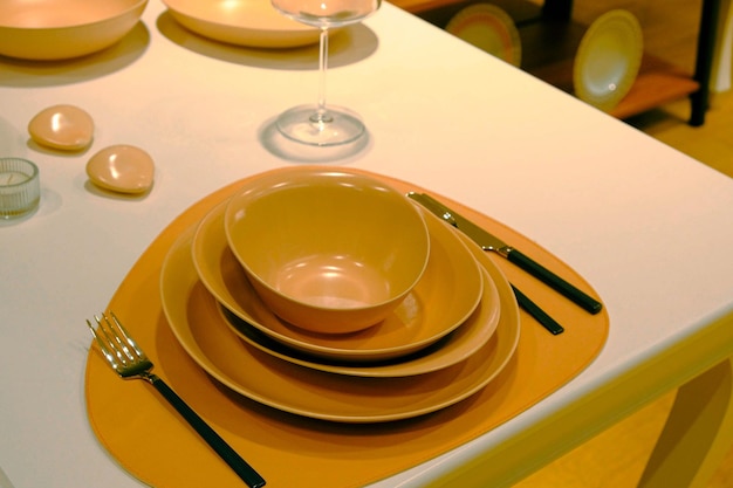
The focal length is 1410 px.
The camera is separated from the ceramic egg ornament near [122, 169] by 47.0 in.
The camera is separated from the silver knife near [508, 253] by 44.1 in.
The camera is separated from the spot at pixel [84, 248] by 44.1 in.
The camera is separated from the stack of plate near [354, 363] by 38.0 in.
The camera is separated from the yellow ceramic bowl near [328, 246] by 42.6 in.
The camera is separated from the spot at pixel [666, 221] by 46.9 in.
